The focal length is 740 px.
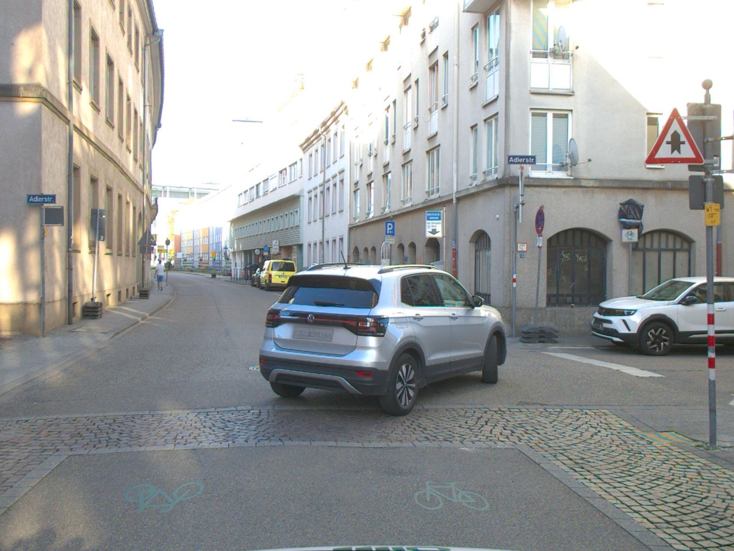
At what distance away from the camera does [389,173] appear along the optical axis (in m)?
30.8

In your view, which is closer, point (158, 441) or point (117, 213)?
point (158, 441)

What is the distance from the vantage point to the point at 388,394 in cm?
785

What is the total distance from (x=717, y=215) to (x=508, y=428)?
13684 mm

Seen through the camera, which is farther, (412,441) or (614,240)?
(614,240)

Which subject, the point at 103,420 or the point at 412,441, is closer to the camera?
the point at 412,441

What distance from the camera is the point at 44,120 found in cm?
1634

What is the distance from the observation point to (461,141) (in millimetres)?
21441

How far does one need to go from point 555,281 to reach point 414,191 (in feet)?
21.3

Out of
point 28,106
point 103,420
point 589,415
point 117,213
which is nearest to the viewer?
point 103,420

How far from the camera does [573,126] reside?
60.0 feet

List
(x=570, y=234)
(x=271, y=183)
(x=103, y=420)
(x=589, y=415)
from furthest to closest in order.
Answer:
(x=271, y=183) → (x=570, y=234) → (x=589, y=415) → (x=103, y=420)

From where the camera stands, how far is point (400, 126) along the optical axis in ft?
93.8

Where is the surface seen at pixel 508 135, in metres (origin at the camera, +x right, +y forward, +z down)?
(3.41, 17.94, -3.22)

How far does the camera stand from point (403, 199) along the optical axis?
2828cm

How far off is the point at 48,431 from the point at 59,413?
2.95ft

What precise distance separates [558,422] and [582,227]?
11.2m

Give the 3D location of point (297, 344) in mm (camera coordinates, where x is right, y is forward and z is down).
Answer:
(-757, 8099, 716)

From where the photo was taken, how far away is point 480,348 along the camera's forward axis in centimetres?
967

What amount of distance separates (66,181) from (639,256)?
14568mm

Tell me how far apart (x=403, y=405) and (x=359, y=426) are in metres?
0.58

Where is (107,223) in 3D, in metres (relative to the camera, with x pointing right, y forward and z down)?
(-9.12, 25.89, -1.74)

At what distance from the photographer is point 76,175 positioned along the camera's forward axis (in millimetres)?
20329
